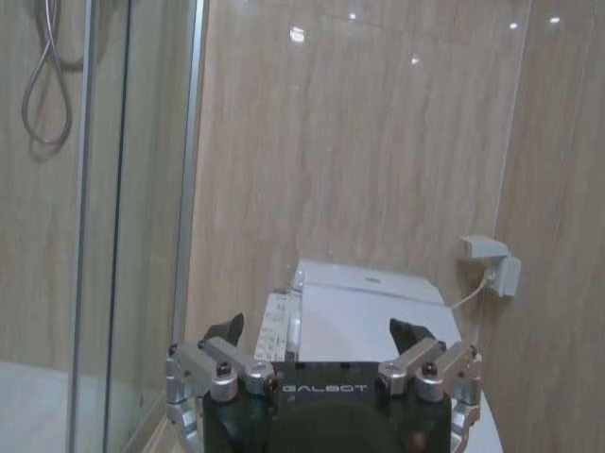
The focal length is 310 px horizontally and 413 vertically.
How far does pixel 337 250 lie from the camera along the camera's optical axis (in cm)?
104.5

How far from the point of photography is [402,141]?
1.028m

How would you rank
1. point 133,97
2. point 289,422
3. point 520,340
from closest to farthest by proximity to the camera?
1. point 289,422
2. point 133,97
3. point 520,340

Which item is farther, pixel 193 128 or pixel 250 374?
pixel 193 128

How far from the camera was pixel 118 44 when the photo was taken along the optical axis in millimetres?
593

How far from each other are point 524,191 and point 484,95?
10.67 inches

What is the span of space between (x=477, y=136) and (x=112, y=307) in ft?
3.717

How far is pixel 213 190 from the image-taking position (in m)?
0.990

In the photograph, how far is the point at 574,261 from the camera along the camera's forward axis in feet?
2.427

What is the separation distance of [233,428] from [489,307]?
1136 mm

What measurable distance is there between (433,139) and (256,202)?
0.614 meters

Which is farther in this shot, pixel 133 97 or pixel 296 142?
pixel 296 142

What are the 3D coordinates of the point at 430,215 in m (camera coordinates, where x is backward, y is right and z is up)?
(-1.053, 0.438, 0.041)

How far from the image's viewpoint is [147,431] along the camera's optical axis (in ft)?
2.987

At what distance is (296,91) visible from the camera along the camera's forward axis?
0.998 meters

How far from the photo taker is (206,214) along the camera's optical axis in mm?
990

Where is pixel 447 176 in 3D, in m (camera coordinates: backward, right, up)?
(-1.041, 0.492, 0.140)

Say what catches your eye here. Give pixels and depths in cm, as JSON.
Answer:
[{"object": "lid", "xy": [369, 322], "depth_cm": 67.8}]
